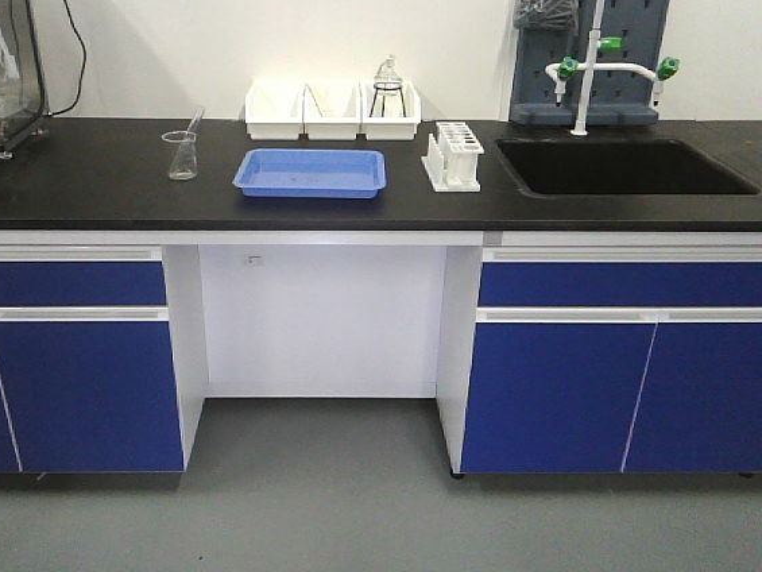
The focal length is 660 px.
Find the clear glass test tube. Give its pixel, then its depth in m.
(198, 108), 1.969 m
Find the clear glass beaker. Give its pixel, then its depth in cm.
(181, 151), 149.7 cm
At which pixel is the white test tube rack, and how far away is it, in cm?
(451, 162), 147.3 cm
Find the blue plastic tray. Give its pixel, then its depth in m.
(296, 169), 1.624 m
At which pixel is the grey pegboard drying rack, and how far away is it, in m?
(546, 85), 1.898 m
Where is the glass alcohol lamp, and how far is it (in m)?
(387, 82), 1.871 m
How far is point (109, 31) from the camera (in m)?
1.91
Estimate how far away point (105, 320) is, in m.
1.47
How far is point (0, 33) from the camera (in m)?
1.87
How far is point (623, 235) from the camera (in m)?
1.37
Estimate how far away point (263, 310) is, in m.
1.83
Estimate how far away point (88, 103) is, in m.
1.99
